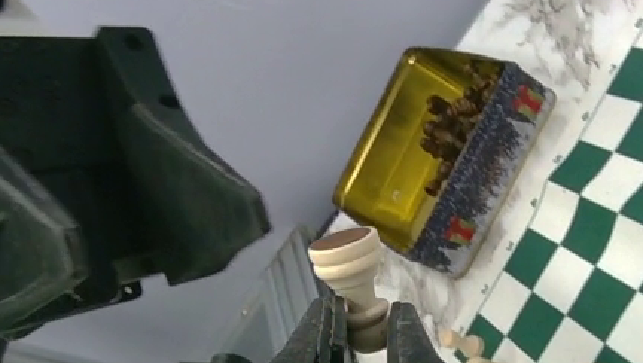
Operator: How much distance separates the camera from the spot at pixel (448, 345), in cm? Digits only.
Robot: 44.3
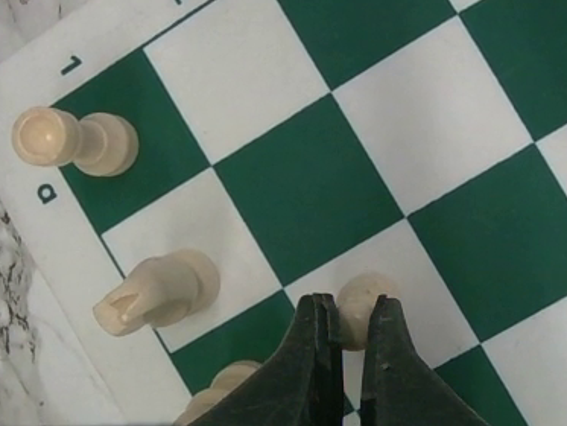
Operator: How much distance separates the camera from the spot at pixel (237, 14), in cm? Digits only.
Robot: 17.5
